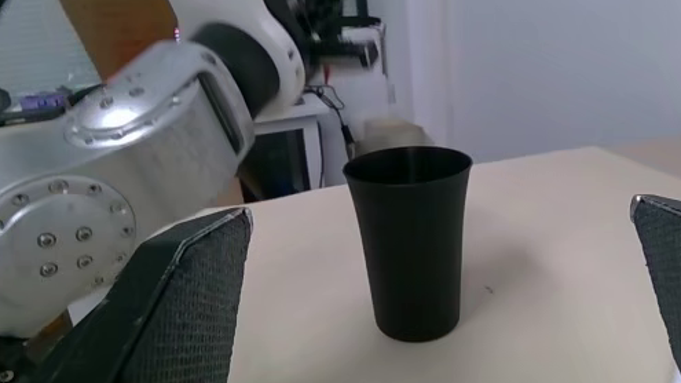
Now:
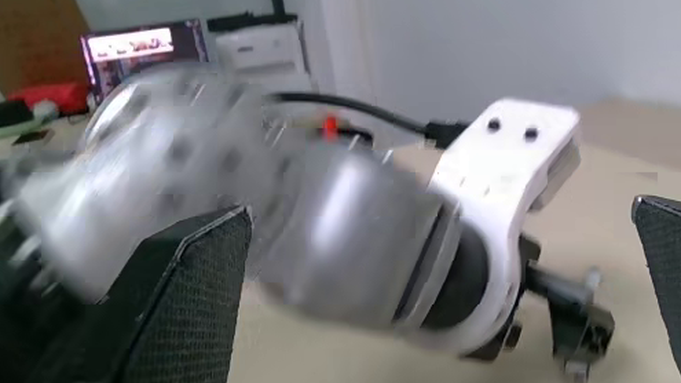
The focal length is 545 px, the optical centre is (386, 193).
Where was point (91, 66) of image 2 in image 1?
hidden
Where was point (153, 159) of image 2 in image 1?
moved
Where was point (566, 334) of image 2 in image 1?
moved
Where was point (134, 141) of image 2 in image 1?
moved
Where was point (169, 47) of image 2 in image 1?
hidden
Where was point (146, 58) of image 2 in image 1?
hidden
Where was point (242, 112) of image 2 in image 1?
moved
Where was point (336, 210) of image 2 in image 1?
moved
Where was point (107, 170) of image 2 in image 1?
moved
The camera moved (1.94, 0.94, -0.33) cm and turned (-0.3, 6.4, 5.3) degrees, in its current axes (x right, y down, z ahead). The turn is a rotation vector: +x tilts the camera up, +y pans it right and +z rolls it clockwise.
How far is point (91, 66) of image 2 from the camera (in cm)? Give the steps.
Match in image 1: hidden, so can't triangulate
Estimated depth ≈ 134.4 cm
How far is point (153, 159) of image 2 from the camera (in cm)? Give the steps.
Match in image 1: it moved, so can't triangulate
Estimated depth ≈ 14.1 cm
